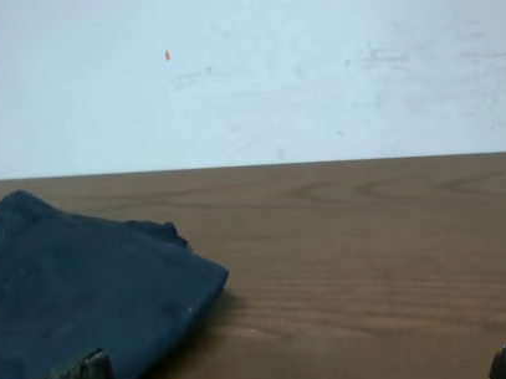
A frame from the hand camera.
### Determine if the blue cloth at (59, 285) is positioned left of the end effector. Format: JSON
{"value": true}

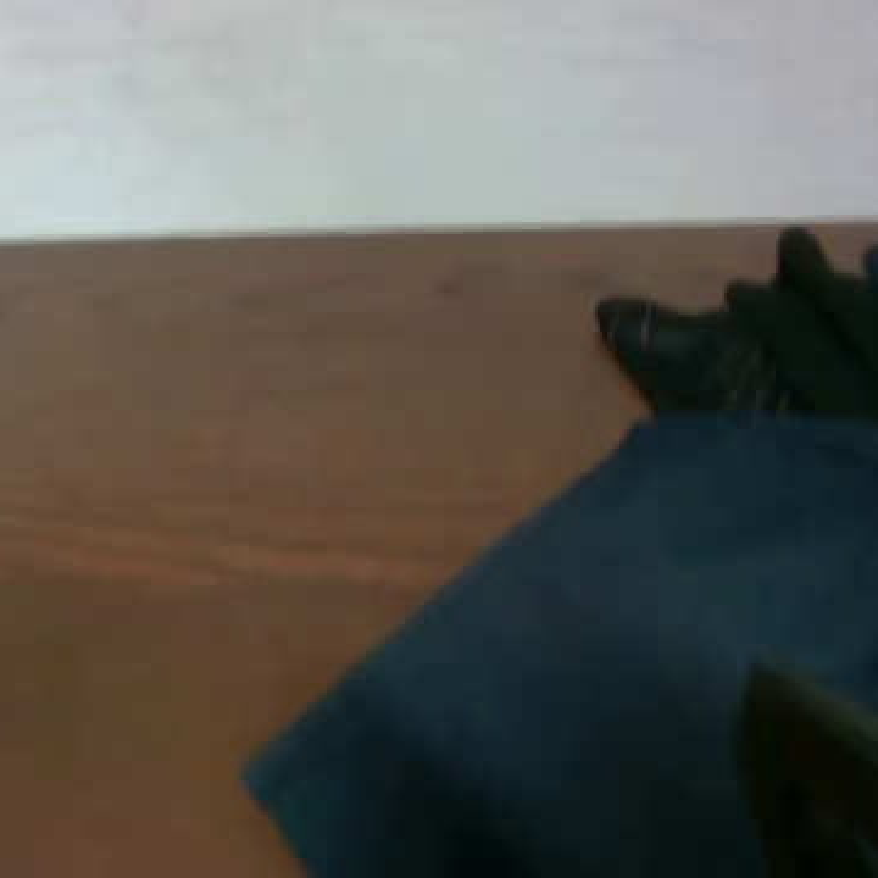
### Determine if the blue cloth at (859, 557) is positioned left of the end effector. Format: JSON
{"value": false}

